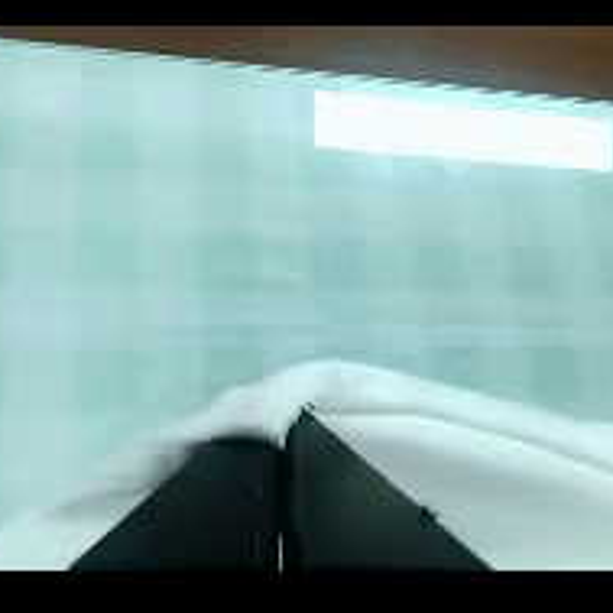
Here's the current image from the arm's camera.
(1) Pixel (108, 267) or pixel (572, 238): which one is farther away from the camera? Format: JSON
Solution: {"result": "pixel (572, 238)"}
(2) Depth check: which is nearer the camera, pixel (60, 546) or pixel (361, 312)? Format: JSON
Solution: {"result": "pixel (60, 546)"}
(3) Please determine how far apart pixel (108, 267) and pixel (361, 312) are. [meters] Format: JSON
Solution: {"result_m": 0.168}
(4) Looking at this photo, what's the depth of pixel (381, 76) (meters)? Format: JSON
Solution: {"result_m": 0.607}
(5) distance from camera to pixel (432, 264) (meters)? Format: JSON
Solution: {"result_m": 0.558}
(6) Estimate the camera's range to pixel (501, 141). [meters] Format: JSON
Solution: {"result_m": 0.617}
